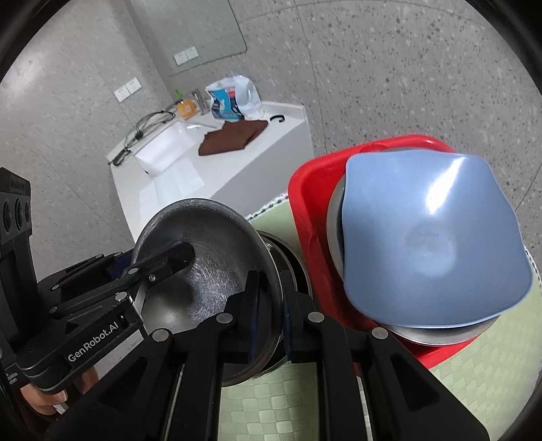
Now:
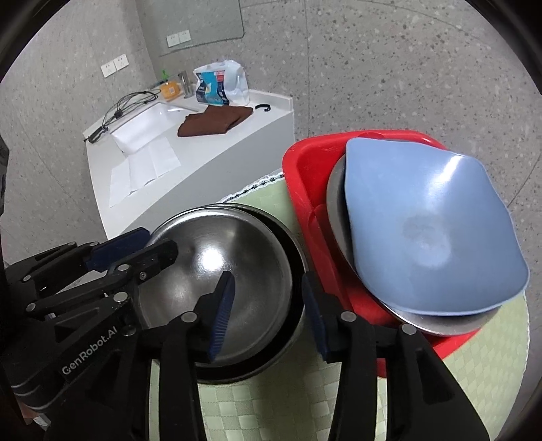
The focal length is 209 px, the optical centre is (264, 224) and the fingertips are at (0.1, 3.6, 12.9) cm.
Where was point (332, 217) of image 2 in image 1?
[331, 238]
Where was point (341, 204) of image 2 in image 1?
[339, 225]
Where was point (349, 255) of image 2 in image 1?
[342, 274]
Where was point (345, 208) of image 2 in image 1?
[341, 229]
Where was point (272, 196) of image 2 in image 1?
[285, 216]
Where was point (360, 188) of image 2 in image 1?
[359, 205]
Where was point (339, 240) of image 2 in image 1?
[336, 261]
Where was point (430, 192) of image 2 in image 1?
[433, 199]
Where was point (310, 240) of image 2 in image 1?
[310, 262]
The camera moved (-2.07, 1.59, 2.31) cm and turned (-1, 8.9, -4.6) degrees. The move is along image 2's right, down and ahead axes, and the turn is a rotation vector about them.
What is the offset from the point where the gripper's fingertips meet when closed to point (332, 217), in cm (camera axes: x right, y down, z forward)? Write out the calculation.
Same point in image 1: (331, 238)
Lens distortion: small
With the camera's turn undone = (331, 238) rotated by (1, -8.9, 4.6) degrees = (295, 238)
Disparity in x = 295 − 332 = -37 px
Pixels from centre = 295 − 264 = 31 px
Depth = (focal length × move right − pixels from centre × move ahead) / disparity = (209 × (-2.07) − 31 × 2.31) / (-37) = (-432.63 − 71.61) / (-37) = -504.24 / (-37) = 13.6 cm
Right of the camera ≈ 4.6 cm
Down from the camera ≈ -0.5 cm
Offset = (right, down, depth) − fingertips = (4.6, -0.5, 13.6) − (0.1, 3.6, 12.9) = (4.5, -4.1, 0.7) cm
Is that point where the fingertips would close? no
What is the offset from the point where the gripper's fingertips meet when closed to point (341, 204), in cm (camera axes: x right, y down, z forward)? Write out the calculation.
Same point in image 1: (339, 225)
Lens distortion: small
With the camera's turn undone = (339, 225) rotated by (1, -8.9, 4.6) degrees = (304, 226)
Disparity in x = 304 − 341 = -37 px
Pixels from centre = 304 − 264 = 40 px
Depth = (focal length × move right − pixels from centre × move ahead) / disparity = (209 × (-2.07) − 40 × 2.31) / (-37) = (-432.63 − 92.4) / (-37) = -525.03 / (-37) = 14.2 cm
Right of the camera ≈ 5.5 cm
Down from the camera ≈ -1.4 cm
Offset = (right, down, depth) − fingertips = (5.5, -1.4, 14.2) − (0.1, 3.6, 12.9) = (5.4, -5.0, 1.3) cm
Is that point where the fingertips would close? no
